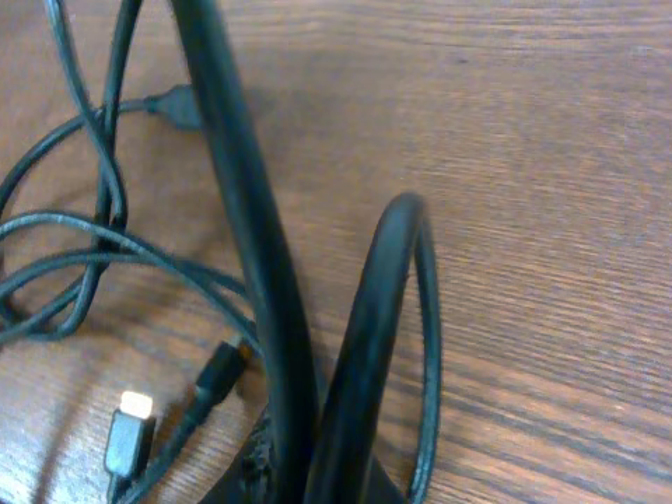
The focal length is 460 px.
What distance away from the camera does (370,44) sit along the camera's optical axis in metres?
0.22

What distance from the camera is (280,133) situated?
8.31 inches

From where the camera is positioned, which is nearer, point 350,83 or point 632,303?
point 632,303

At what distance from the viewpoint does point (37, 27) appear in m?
0.29

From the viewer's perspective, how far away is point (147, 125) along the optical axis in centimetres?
23.3

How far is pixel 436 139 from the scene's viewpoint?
0.19 metres

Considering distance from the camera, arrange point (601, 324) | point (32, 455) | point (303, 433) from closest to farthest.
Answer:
point (303, 433)
point (601, 324)
point (32, 455)

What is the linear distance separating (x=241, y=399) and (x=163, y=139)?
0.14 m

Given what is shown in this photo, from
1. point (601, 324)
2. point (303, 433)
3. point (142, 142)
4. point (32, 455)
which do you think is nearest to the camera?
point (303, 433)

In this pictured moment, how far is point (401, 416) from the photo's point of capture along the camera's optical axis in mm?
153

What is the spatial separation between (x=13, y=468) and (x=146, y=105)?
179 millimetres

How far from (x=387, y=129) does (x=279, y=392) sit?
0.497 ft

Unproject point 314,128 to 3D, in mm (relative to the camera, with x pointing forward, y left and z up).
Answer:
(208, 10, 57)

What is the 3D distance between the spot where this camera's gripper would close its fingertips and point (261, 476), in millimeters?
35

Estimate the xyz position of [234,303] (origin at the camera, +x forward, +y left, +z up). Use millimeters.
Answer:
(181, 41, -21)

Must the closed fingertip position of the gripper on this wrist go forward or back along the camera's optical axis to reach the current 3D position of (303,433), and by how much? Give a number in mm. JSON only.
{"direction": "back", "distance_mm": 24}

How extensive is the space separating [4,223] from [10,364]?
7.4 cm

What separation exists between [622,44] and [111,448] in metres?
0.26

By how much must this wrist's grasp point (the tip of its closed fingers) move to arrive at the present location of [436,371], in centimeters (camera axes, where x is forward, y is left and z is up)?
(5.9, -3.9, -0.5)

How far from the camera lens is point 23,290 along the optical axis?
207mm

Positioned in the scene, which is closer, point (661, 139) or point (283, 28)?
point (661, 139)

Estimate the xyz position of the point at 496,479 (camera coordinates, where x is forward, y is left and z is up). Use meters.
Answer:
(0.140, -0.048, -0.069)

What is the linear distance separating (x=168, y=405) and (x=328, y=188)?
108 mm

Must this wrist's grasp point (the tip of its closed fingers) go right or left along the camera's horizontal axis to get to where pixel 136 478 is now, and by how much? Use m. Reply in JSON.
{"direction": "left", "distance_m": 0.066}

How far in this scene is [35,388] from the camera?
18.6 cm

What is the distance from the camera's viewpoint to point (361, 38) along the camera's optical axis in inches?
8.79

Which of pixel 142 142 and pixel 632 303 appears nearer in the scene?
pixel 632 303
